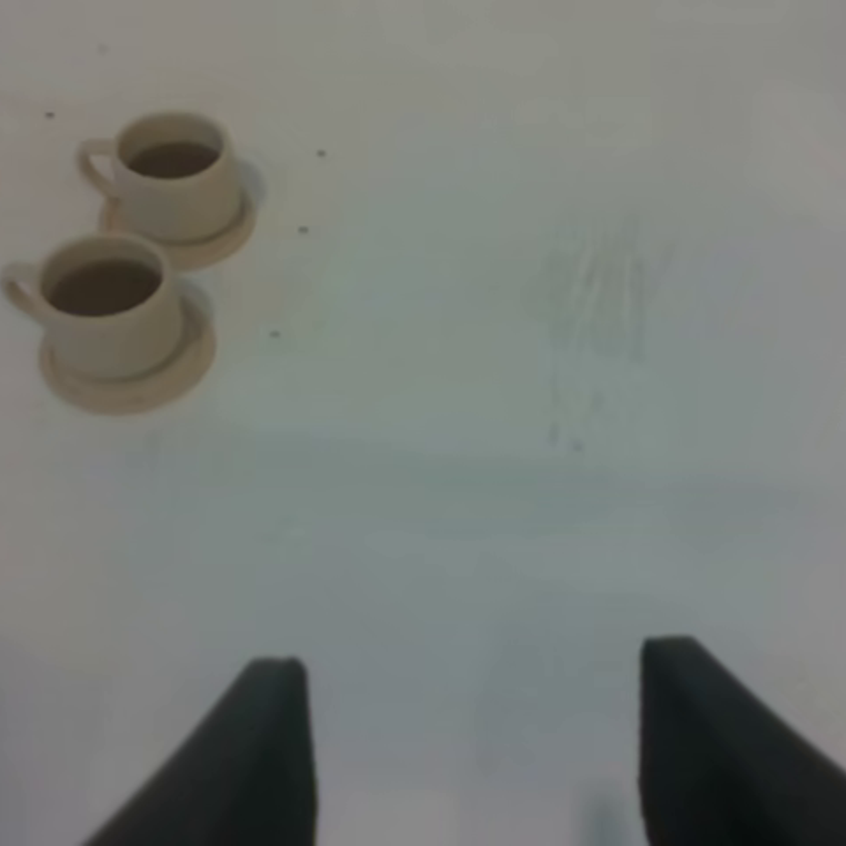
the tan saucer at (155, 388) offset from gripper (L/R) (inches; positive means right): -4.3
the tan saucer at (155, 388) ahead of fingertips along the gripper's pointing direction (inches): 13.4
